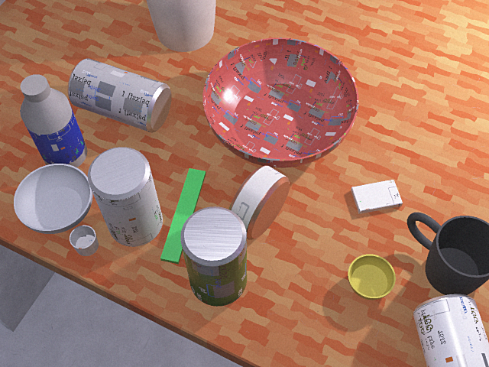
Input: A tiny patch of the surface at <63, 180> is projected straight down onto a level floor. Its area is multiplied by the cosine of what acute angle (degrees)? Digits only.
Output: 43
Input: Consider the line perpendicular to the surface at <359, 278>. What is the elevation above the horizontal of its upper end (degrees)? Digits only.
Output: 90
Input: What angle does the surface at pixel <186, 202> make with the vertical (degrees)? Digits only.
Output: 90
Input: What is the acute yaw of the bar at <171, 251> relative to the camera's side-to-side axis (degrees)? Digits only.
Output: 77
